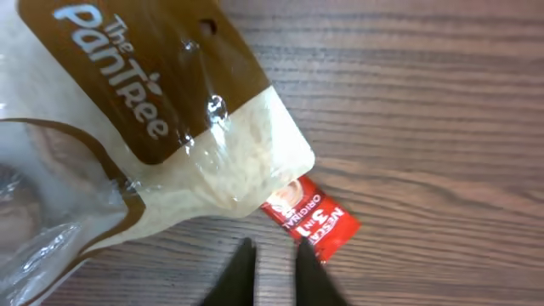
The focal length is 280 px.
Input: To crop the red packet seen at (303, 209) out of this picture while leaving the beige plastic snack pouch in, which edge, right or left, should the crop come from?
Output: right
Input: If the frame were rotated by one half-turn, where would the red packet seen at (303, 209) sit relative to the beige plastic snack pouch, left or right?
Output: left
